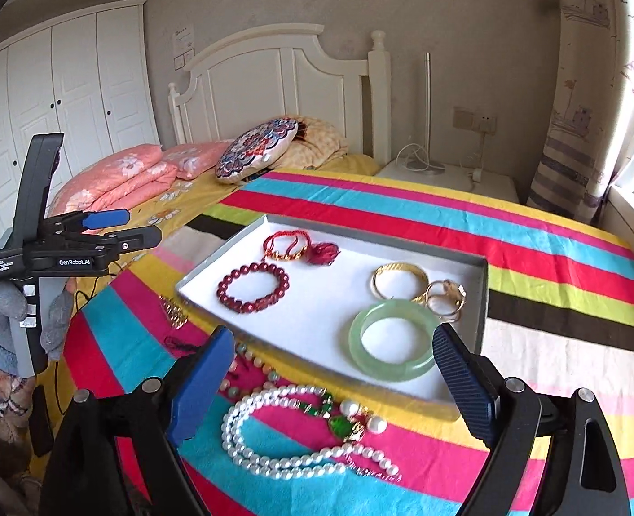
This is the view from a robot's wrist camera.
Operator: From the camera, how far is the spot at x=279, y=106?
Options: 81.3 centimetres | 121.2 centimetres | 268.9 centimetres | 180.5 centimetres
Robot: 121.2 centimetres
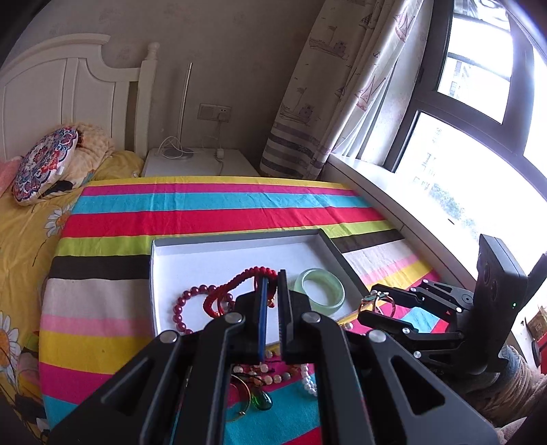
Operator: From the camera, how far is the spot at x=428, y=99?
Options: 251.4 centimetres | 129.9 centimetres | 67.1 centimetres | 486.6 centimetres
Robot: 67.1 centimetres
